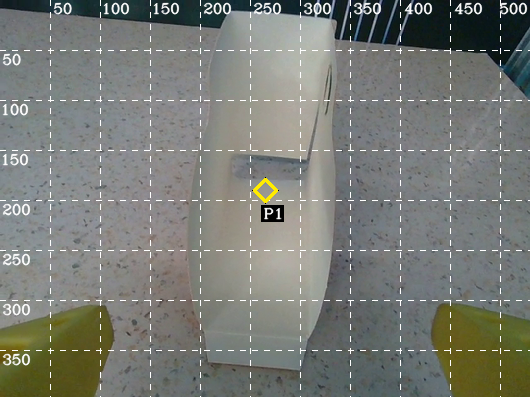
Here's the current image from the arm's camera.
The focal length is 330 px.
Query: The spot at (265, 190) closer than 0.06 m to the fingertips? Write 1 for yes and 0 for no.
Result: 0
